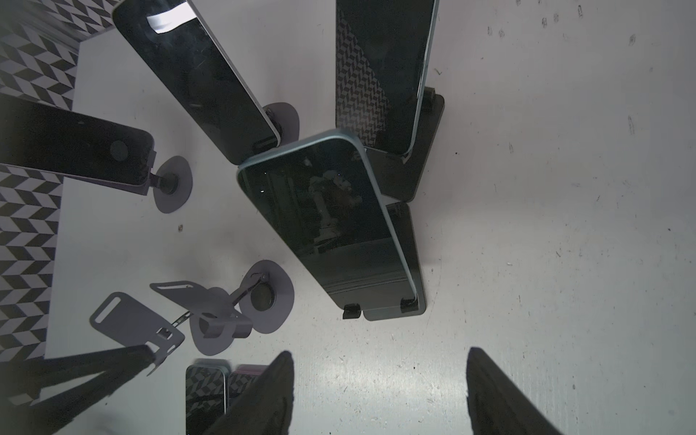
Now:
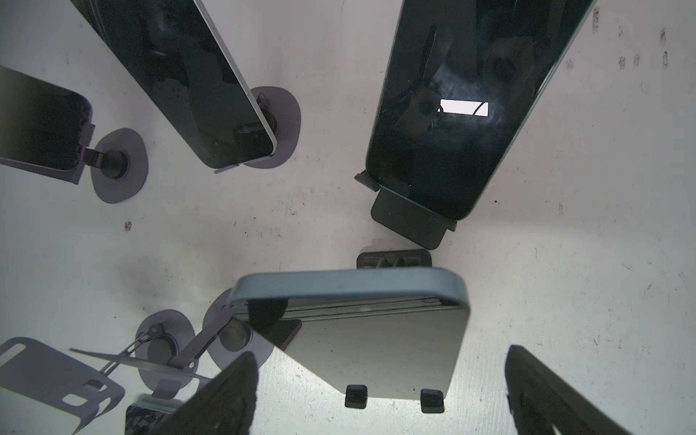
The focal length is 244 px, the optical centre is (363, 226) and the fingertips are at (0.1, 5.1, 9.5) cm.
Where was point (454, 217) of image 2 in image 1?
[401, 152]
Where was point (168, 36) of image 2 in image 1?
[200, 72]
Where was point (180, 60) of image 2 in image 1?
[210, 89]
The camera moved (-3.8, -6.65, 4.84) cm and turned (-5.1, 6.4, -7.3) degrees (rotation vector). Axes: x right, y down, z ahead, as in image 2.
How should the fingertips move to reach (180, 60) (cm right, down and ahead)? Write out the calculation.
In image 1: (210, 89)
Lens distortion: small
Corrected for the turn = (210, 89) rotated by (5.1, -6.4, 7.3) degrees = (181, 22)
Shift in y = 22 − 60 = -38 px
Pixels from centre = 22 − 226 = -204 px
Depth = (focal length × move down − pixels from centre × move ahead) ÷ shift = (244 × (-6.65) − (-204) × 4.84) ÷ (-38) = (-1622.6 − (-987.36)) ÷ (-38) = -635.24 ÷ (-38) = 16.7 cm
Right of the camera ≈ -12.6 cm
Down from the camera ≈ -10.7 cm
From the fingertips = (right, down, depth) − fingertips = (-12.6, -10.7, 16.7) − (0.1, 5.1, 9.5) = (-12.7, -15.8, 7.2) cm
If I closed now, would that point be between the fingertips? no
